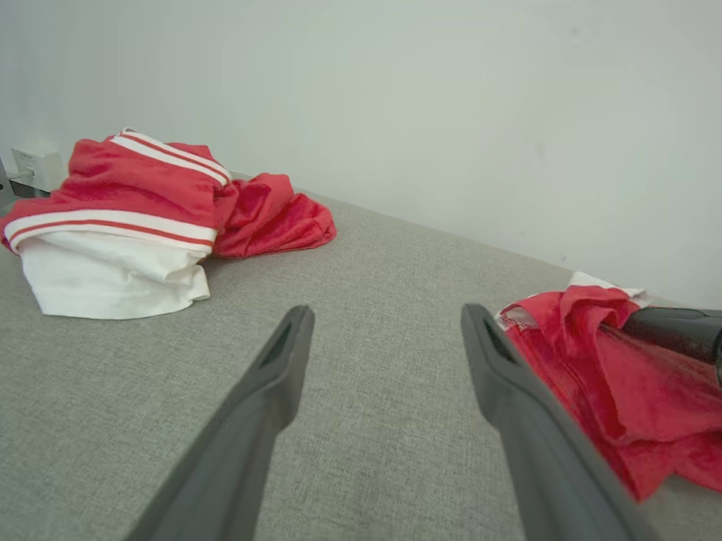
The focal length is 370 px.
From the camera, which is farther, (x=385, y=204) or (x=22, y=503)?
(x=385, y=204)

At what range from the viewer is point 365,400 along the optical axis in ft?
0.70

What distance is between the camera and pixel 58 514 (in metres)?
0.16

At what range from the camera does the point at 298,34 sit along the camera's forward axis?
0.59m

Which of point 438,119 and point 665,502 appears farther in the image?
point 438,119

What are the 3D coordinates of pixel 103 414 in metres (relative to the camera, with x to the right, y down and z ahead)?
(-0.128, 0.072, 0.190)

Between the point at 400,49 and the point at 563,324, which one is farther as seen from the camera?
the point at 400,49

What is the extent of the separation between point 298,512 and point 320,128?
61.0 centimetres

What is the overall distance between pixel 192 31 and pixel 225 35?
62 mm

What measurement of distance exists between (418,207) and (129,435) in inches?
22.98

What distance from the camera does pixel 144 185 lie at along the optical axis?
9.62 inches

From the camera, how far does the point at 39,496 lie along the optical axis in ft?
0.52

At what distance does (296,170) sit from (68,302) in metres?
0.53

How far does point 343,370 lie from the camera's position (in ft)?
0.75

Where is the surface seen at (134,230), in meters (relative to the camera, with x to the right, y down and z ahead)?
(-0.142, -0.026, 0.240)

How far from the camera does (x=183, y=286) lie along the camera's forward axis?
0.809 ft

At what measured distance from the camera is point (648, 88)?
50.2 centimetres

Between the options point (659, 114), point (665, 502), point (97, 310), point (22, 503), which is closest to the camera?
point (22, 503)

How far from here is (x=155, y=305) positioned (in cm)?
24.2

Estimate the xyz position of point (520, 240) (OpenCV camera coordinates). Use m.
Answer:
(0.292, -0.055, 0.674)

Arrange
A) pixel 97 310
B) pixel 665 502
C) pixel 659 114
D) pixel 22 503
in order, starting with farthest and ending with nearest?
pixel 659 114, pixel 97 310, pixel 665 502, pixel 22 503

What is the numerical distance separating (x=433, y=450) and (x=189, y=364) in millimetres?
143

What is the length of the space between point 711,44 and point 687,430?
22.41 inches
